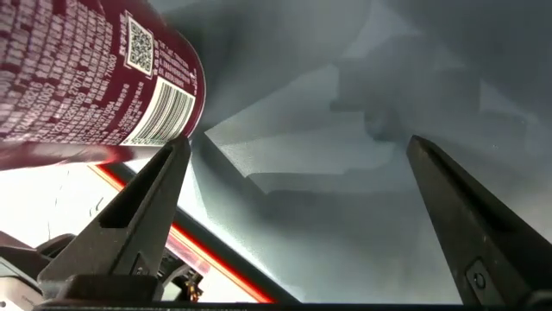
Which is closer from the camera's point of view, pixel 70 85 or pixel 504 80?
pixel 70 85

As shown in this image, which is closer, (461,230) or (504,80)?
(461,230)

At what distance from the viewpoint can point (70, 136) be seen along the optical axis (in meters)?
0.076

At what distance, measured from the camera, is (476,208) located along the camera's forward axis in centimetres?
8.6

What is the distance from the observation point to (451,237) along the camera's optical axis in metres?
0.093

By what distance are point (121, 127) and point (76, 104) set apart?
0.065 feet

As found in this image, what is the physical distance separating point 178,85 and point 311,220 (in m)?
0.083

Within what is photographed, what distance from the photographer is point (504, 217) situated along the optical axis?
3.15 inches

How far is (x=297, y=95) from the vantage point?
0.445ft

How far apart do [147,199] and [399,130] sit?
0.369ft

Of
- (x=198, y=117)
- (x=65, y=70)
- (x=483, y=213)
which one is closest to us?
(x=65, y=70)

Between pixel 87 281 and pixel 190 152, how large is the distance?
78 mm

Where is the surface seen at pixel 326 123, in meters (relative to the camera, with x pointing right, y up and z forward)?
(0.025, 0.015, 0.136)

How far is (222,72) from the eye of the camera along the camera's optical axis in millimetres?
136

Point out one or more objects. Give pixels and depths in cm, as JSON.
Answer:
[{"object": "shelf", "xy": [346, 207], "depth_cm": 13.5}]

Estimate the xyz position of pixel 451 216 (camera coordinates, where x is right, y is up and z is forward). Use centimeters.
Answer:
(5.8, -2.0, 9.2)

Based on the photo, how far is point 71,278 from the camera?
0.215 feet

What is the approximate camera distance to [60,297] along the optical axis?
62 mm
